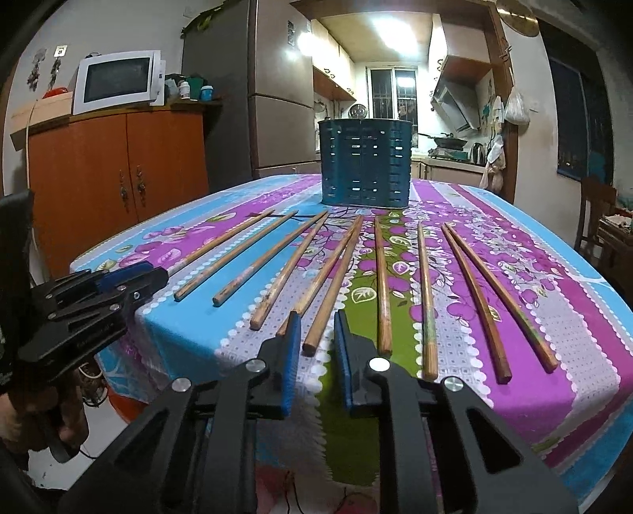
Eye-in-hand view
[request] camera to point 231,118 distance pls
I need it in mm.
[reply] 939 mm
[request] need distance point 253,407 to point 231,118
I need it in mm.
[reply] 1194 mm
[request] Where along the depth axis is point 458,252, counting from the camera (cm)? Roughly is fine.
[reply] 20 cm
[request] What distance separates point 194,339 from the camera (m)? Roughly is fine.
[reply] 0.12 m
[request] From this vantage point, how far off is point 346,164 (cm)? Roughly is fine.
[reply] 35 cm
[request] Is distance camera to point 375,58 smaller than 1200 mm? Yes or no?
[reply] no
